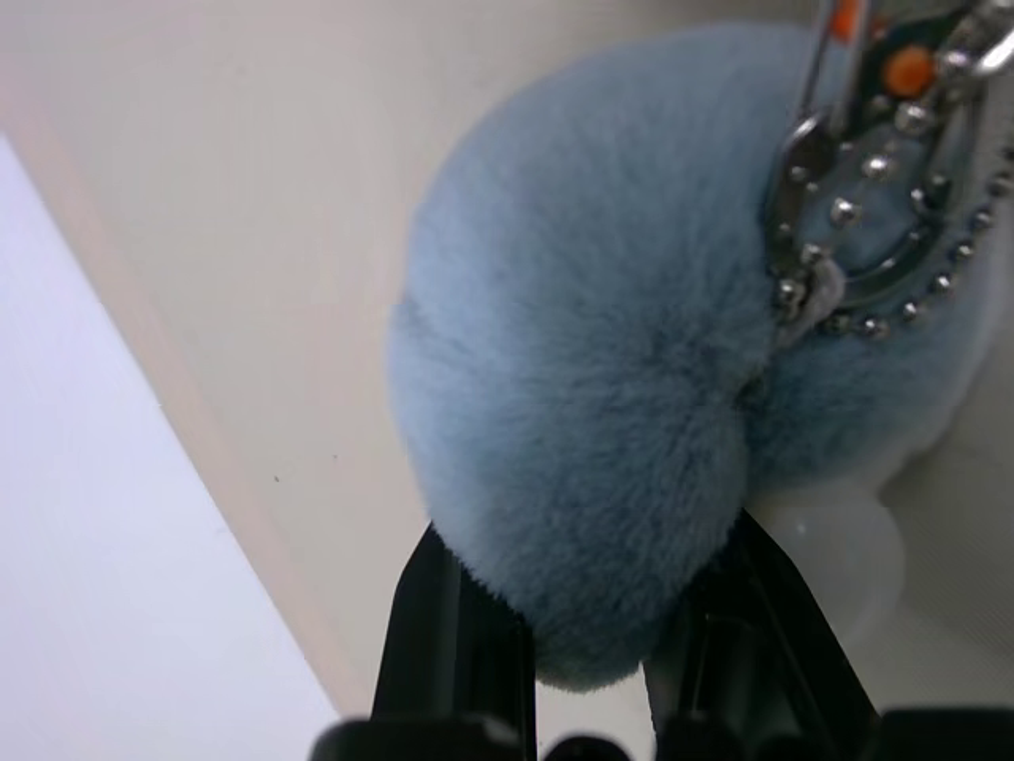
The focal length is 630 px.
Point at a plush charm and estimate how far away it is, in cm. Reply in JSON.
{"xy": [705, 289], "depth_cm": 6.0}
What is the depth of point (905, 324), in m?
0.063
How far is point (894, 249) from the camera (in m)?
0.064
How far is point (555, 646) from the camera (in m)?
0.062
